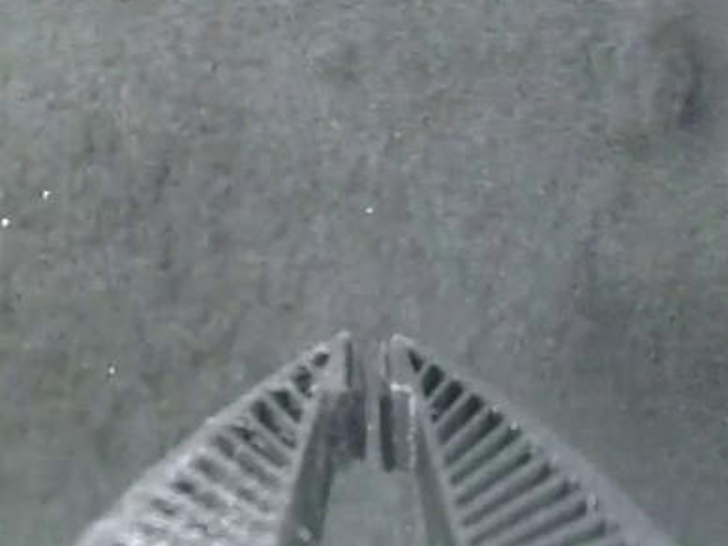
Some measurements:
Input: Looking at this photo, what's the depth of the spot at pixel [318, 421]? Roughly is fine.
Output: I'd estimate 11 cm.
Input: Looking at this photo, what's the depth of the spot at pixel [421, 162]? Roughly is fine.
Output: I'd estimate 18 cm.
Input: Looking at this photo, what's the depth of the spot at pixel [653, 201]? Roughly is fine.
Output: I'd estimate 17 cm.
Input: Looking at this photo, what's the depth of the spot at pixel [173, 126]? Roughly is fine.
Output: I'd estimate 20 cm.
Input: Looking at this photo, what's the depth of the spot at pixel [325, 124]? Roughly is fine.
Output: I'd estimate 19 cm.
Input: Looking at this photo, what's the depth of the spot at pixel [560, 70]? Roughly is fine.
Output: I'd estimate 18 cm.
